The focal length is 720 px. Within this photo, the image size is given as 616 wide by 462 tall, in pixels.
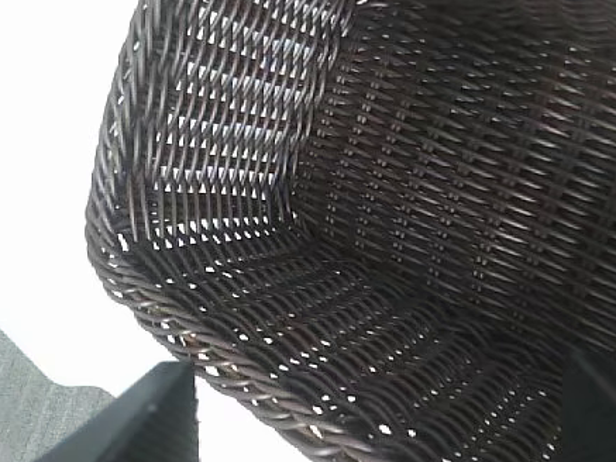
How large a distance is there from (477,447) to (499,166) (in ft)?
0.427

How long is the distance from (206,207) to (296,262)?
0.159ft

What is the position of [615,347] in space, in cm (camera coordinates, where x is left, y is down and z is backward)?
(-12.0, 4.6, -27.6)

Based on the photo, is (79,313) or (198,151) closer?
(198,151)

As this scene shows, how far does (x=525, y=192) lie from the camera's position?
0.304 metres

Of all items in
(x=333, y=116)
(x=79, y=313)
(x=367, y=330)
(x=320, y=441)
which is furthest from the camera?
(x=79, y=313)

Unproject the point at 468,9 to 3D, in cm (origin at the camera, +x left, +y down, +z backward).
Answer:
(-7.1, -9.8, -31.4)

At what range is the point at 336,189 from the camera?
0.355m

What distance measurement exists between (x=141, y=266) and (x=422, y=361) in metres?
0.118

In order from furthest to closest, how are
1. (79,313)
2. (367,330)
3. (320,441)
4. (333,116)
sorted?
(79,313)
(333,116)
(367,330)
(320,441)

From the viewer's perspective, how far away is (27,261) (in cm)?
48.8

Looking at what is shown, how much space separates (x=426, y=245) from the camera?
0.325m

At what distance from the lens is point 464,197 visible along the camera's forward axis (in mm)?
319

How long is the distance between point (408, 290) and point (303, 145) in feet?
0.310

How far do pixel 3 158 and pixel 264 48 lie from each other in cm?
26.4

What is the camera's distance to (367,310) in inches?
11.86

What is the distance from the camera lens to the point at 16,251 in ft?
1.626

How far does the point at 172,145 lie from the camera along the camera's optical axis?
32.3 centimetres

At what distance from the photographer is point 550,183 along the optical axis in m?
0.299

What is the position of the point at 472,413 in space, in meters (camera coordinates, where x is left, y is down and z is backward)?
(-0.057, 0.064, -0.249)

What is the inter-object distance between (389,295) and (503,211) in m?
0.062

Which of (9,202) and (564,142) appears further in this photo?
(9,202)

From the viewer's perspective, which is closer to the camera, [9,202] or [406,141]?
[406,141]
